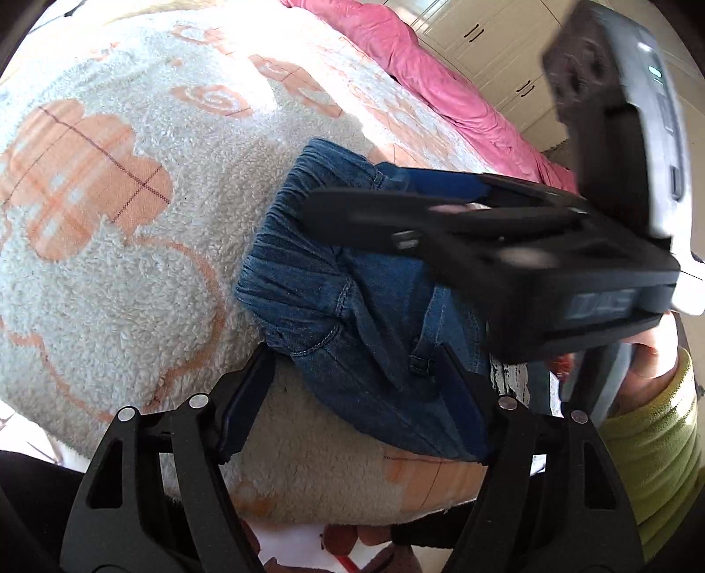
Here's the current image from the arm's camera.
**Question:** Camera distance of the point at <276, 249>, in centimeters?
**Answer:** 8.2

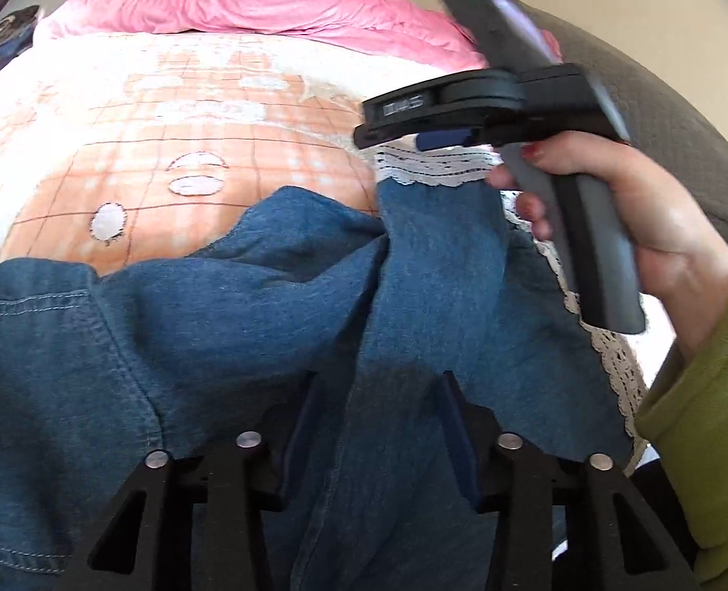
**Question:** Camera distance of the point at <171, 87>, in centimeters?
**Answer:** 23.7

